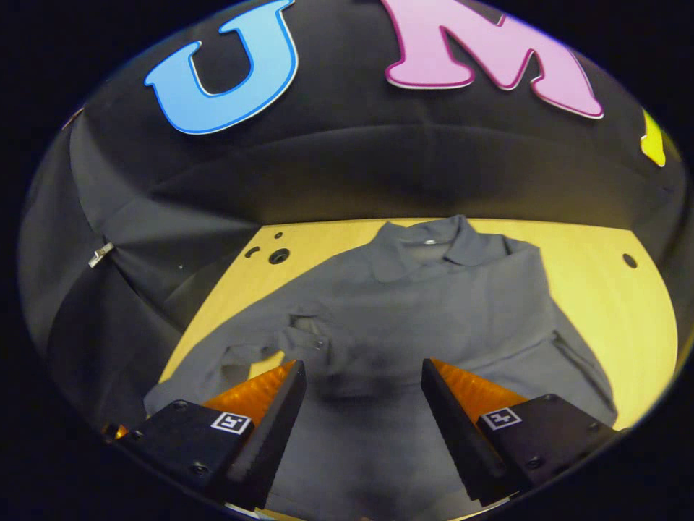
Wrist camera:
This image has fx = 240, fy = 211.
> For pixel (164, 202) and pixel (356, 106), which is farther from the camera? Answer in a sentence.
Pixel (164, 202), it's more distant.
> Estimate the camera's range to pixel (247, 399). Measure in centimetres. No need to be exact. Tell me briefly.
About 9 cm.
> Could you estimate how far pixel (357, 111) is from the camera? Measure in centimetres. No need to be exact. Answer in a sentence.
It's 27 cm away.
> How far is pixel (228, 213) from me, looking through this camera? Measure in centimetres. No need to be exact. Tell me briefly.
Estimated at 59 cm.
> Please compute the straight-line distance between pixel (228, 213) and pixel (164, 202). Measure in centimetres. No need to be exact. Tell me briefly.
Roughly 23 cm in a straight line.
